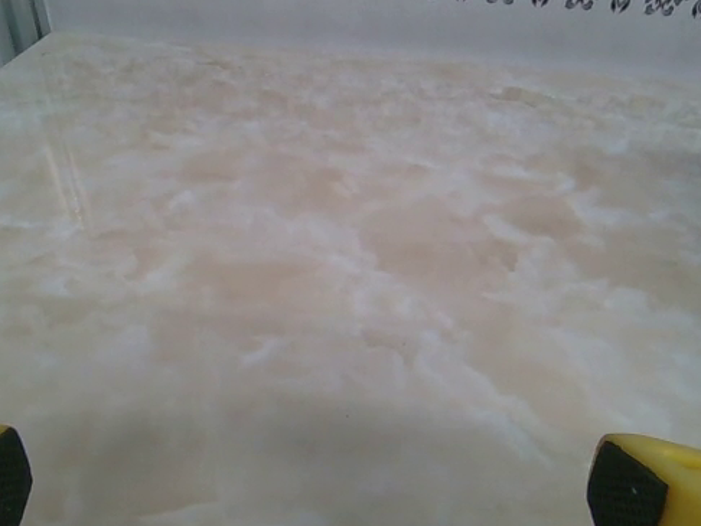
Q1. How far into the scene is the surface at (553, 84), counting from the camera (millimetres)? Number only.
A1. 418

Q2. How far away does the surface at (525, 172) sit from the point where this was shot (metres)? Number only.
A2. 0.320

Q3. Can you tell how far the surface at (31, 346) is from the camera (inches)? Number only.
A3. 7.8

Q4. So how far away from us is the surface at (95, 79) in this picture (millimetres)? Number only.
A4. 375

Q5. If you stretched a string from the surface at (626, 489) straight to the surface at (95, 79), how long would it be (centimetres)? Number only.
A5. 39.3

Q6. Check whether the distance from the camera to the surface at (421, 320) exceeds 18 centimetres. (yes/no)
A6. Yes

